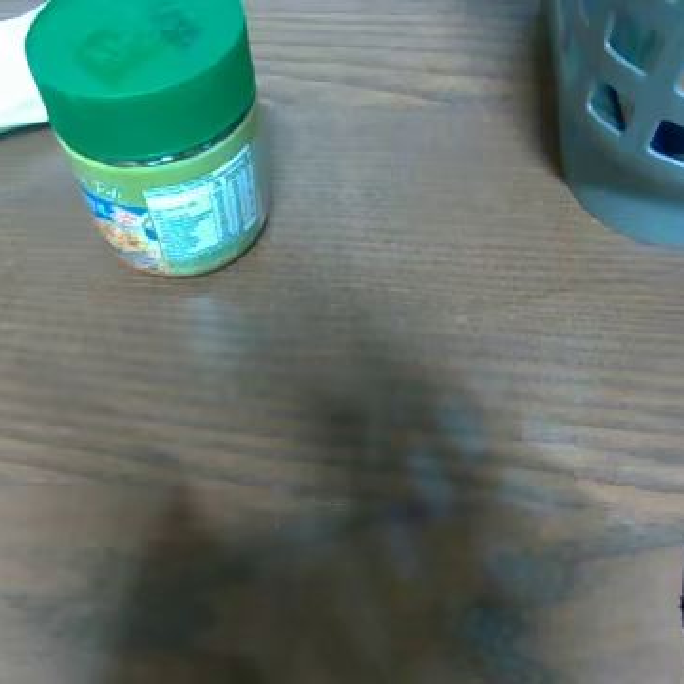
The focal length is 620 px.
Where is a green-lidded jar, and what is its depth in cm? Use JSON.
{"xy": [141, 63], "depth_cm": 17.5}
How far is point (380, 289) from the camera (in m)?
0.228
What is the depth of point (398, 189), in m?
0.253
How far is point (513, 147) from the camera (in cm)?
26.0
